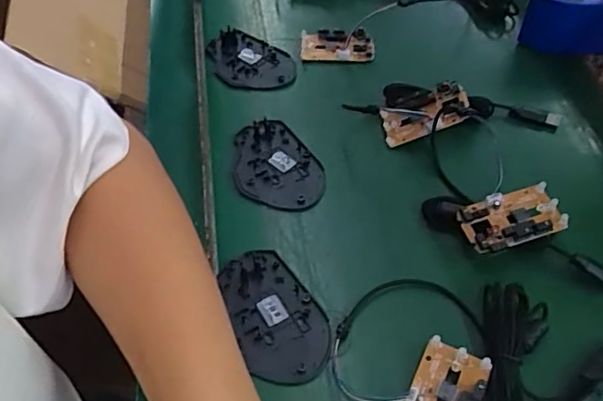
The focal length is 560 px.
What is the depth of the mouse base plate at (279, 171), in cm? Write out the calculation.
Edges: (279, 120), (279, 211)
True size: about 8.1 cm
Size in pixels = 211 - 120 = 91 px
Distance from the camera = focal length * true size / size in pixels = 560 * 8.1 / 91 = 49.8 cm
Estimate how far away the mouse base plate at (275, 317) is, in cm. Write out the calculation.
Edges: (252, 250), (301, 385)
True size: about 10.5 cm
Size in pixels = sqrt((301 - 252)^2 + (385 - 250)^2) = 144 px
Distance from the camera = focal length * true size / size in pixels = 560 * 10.5 / 144 = 40.8 cm
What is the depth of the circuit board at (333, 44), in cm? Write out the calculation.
Edges: (300, 46), (375, 46)
True size: about 8.1 cm
Size in pixels = 375 - 300 = 75 px
Distance from the camera = focal length * true size / size in pixels = 560 * 8.1 / 75 = 60.5 cm
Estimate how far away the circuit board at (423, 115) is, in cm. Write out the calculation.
Edges: (380, 118), (469, 105)
True size: about 8.3 cm
Size in pixels = sqrt((469 - 380)^2 + (118 - 105)^2) = 90 px
Distance from the camera = focal length * true size / size in pixels = 560 * 8.3 / 90 = 51.6 cm
